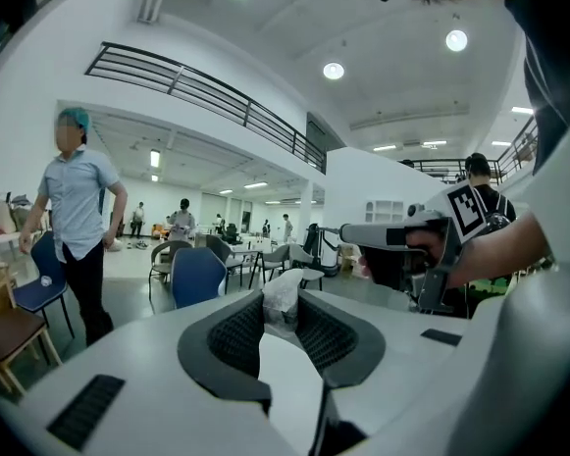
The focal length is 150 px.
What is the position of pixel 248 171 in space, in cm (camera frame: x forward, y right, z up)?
(465.1, -121.3, 190.6)

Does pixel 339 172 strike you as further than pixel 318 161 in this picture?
No

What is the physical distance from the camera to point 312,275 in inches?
86.44

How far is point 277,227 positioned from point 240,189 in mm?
2683

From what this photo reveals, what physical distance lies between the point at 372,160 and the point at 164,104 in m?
5.514

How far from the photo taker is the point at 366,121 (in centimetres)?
642.1

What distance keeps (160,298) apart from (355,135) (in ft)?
36.240

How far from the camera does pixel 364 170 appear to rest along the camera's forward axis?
14.133 ft

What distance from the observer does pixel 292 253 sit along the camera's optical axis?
7.717 ft

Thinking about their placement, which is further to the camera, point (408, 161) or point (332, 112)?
point (332, 112)

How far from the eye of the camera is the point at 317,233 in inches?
136.12

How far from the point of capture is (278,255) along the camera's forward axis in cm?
237.2

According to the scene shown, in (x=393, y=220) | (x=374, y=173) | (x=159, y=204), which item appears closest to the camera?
(x=393, y=220)

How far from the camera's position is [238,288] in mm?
2471

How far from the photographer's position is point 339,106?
566.7 centimetres

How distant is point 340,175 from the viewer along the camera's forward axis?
4873 millimetres

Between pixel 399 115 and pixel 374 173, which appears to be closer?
pixel 374 173

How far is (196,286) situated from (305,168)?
14.103 ft

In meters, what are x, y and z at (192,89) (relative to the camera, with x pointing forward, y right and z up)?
(1.920, -1.823, 2.733)

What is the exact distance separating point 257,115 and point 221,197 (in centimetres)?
564.5

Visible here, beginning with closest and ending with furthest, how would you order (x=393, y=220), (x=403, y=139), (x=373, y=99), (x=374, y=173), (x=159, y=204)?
(x=393, y=220) < (x=374, y=173) < (x=373, y=99) < (x=159, y=204) < (x=403, y=139)

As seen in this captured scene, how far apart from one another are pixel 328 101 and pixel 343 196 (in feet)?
15.399

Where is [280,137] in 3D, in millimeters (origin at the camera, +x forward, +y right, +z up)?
(3959, -131, 2692)
